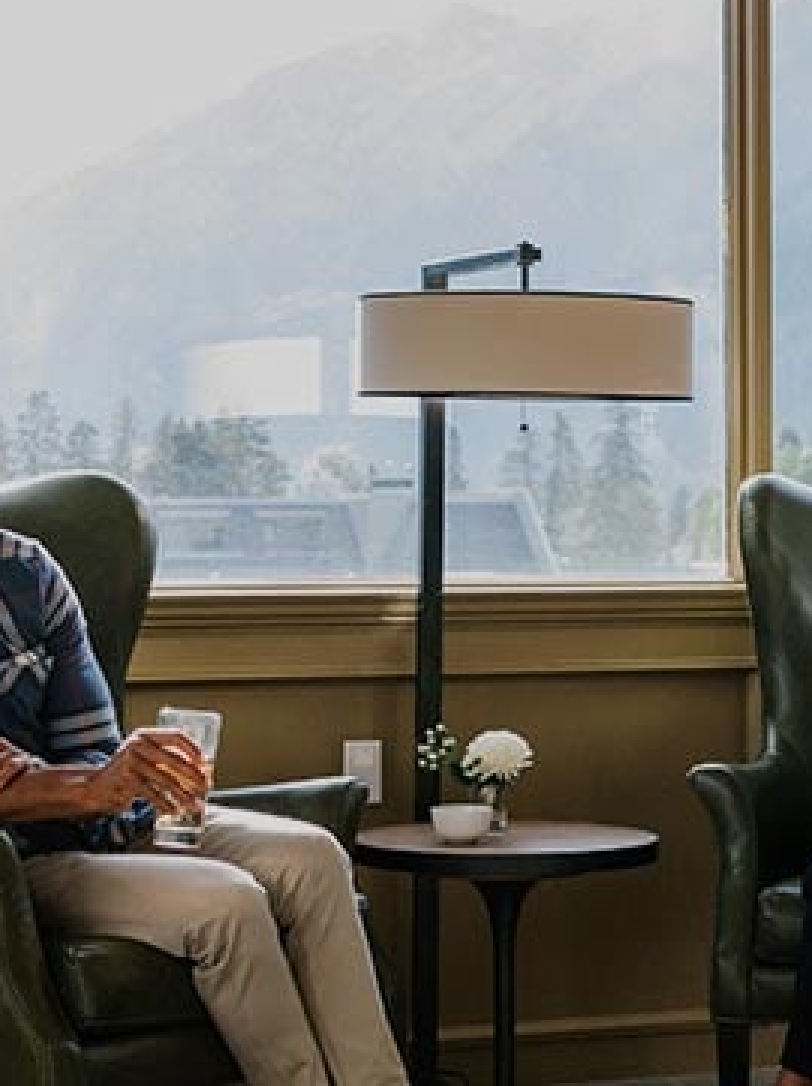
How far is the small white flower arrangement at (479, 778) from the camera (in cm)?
428.1
